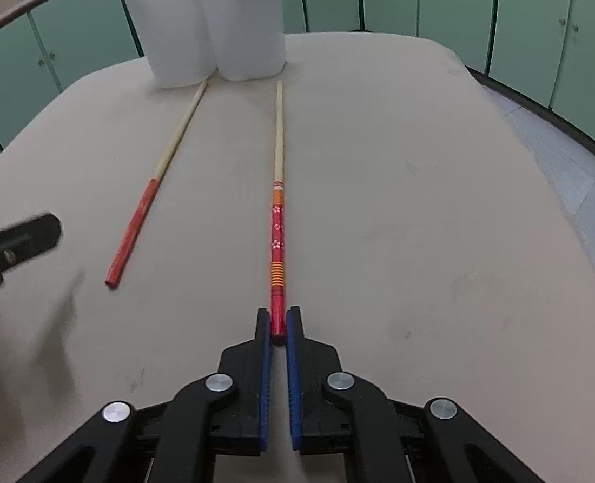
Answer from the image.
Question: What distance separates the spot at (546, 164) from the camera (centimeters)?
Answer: 91.8 centimeters

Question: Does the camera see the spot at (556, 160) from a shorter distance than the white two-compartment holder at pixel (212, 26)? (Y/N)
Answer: N

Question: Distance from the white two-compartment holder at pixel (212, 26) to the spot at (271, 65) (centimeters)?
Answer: 6.8 centimeters

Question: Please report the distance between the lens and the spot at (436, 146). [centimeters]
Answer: 19.5 centimeters

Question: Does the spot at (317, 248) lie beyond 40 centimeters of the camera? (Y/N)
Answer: N

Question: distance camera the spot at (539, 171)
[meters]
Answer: 0.173 meters

